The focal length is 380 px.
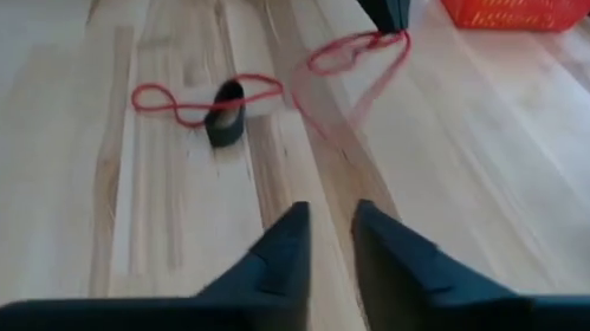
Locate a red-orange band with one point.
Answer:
(201,105)

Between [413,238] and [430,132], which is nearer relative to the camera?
[413,238]

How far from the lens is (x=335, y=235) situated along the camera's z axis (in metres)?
0.24

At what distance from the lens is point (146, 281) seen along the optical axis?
21.3cm

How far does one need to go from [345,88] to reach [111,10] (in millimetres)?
246

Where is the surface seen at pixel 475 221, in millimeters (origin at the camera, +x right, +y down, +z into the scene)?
(118, 37, 250)

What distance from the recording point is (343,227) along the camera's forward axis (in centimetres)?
24.1

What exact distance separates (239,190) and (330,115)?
9.8 centimetres

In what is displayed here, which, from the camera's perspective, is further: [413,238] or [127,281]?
[127,281]

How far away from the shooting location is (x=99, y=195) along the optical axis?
244mm

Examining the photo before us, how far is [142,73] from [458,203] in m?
0.27

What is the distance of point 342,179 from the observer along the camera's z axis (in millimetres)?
264

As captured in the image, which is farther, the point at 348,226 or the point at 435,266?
the point at 348,226

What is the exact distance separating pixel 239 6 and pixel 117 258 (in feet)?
0.92

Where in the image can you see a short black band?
[226,127]

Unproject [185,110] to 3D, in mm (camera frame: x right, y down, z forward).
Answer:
(-85, -43, 295)

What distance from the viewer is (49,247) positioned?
0.725 ft

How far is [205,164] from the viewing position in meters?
0.26

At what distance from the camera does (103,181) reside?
0.25m
